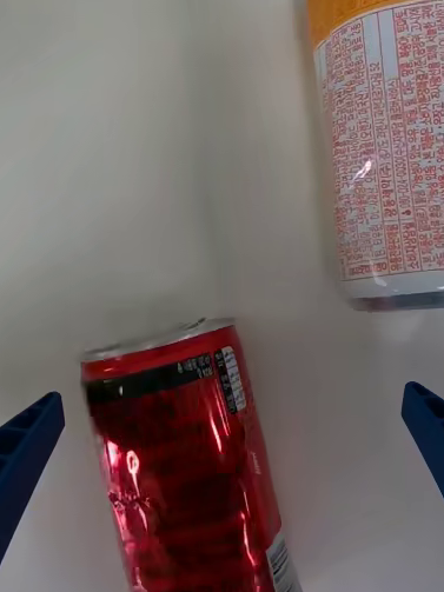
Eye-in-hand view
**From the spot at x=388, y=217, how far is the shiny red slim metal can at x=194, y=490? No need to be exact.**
9 cm

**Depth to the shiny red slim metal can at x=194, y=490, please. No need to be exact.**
13 cm

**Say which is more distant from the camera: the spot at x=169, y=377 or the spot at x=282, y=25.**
The spot at x=282, y=25

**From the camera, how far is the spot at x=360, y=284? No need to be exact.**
14 cm

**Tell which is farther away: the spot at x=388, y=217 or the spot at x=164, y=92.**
The spot at x=164, y=92

